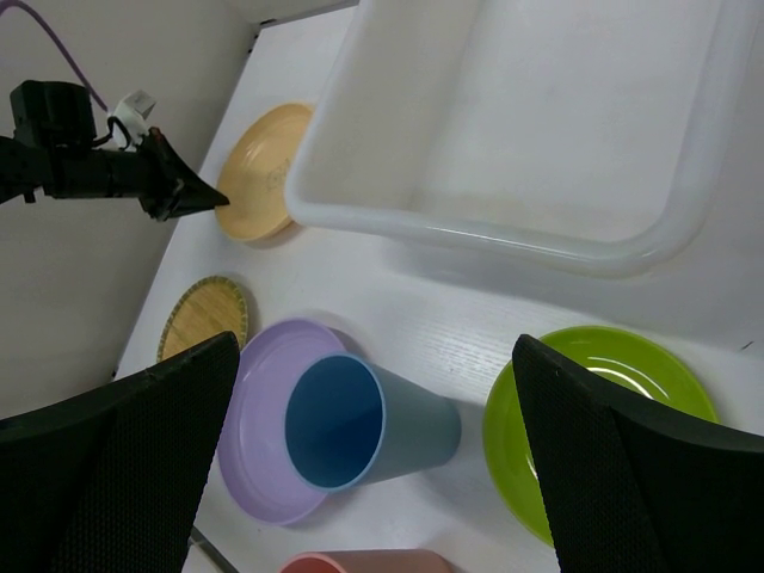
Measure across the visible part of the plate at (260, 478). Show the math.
Physical span ≈ 20.0 cm
Opposite edges: (265, 521), (291, 320)
Span in the image = sqrt((291 - 265)^2 + (521 - 320)^2) = 203 px
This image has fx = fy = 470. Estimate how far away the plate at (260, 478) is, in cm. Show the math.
Depth = focal length * physical span / span in the image = 470 * 20.0 / 203 = 46.3 cm
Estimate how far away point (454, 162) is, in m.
0.468
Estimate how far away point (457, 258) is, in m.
0.433
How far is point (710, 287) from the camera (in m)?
0.312
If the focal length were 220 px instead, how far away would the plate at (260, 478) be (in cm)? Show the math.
Depth = focal length * physical span / span in the image = 220 * 20.0 / 203 = 21.7 cm
